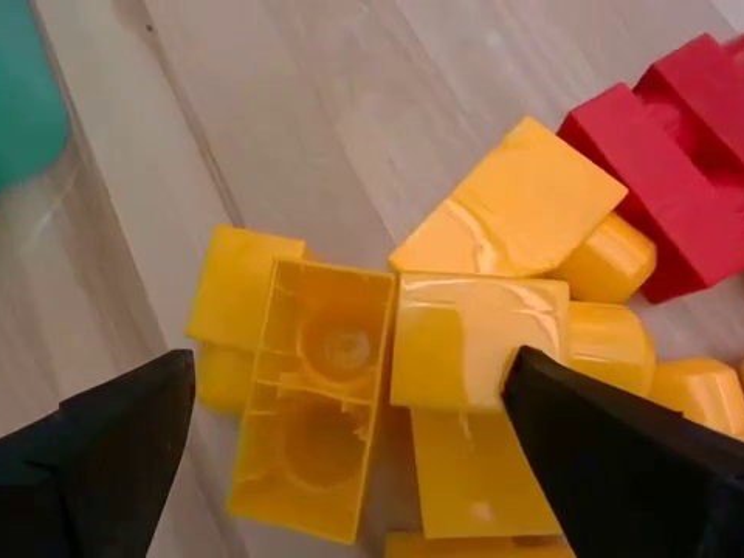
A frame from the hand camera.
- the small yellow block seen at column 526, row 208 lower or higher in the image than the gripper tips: higher
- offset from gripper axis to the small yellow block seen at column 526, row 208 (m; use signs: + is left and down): (-0.043, -0.029)
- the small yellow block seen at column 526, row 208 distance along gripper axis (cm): 2.6
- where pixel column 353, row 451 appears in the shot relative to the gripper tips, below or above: below
